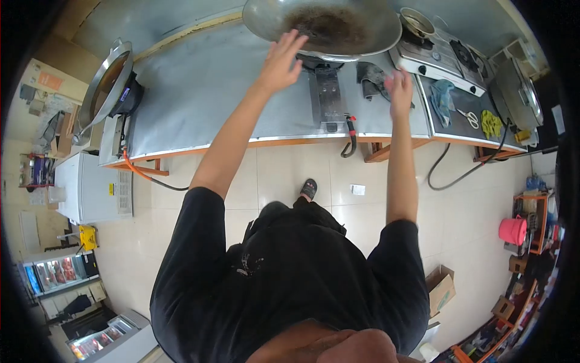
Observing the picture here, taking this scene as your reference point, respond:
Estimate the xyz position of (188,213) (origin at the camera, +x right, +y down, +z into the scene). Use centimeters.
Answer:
(-15.7, 5.4, 26.8)

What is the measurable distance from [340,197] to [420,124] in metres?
0.93

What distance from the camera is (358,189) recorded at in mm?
1436

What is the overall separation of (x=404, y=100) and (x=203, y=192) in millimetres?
498

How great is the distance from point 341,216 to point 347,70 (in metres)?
1.15

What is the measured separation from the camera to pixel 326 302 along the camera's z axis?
215mm

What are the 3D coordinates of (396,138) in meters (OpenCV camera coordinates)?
(0.270, -0.102, 0.393)

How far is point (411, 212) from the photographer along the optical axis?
1.186ft

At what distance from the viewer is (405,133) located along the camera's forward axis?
374mm

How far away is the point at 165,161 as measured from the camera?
1.64 meters

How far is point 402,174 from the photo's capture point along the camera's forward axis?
0.37 meters

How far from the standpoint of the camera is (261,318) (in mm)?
181

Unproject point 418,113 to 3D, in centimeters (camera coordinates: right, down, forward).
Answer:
(56.9, -28.5, 61.4)

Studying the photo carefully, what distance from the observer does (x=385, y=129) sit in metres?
0.66

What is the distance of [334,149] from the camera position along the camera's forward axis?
56.41 inches
